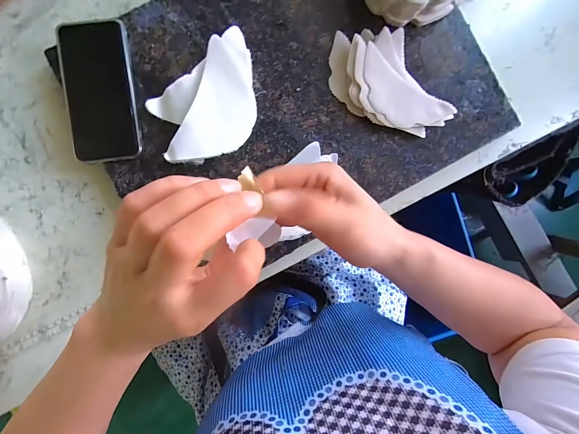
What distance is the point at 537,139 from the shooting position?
407 mm

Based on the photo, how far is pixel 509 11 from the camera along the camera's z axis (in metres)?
0.412

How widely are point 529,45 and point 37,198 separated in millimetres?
701

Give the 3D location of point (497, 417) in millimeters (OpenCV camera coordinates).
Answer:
(139, 134, 191)

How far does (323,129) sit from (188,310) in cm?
28.3

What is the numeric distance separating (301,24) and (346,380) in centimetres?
40.0

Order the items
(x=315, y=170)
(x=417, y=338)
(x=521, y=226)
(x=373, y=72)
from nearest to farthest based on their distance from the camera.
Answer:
1. (x=315, y=170)
2. (x=417, y=338)
3. (x=373, y=72)
4. (x=521, y=226)

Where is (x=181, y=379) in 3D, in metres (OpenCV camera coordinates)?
(-0.190, 0.288, 0.505)

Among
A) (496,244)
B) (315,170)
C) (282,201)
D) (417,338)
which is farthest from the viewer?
(496,244)

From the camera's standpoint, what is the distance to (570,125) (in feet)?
1.347

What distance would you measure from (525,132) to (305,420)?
461mm

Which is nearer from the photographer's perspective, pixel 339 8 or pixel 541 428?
pixel 541 428

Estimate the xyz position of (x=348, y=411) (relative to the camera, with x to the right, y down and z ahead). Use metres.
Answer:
(0.043, 0.142, 0.209)

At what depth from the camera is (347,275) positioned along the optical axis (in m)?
0.473

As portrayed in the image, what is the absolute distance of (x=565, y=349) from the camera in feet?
0.772

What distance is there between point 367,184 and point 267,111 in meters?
0.157

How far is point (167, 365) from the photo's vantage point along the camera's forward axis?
0.515 m

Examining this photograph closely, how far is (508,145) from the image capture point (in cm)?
40.2

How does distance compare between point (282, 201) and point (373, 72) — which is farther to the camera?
point (373, 72)

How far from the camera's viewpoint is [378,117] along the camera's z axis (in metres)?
0.356

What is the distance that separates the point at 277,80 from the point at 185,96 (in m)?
0.114

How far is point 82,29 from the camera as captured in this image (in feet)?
1.100

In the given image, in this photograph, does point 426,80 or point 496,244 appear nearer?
point 426,80
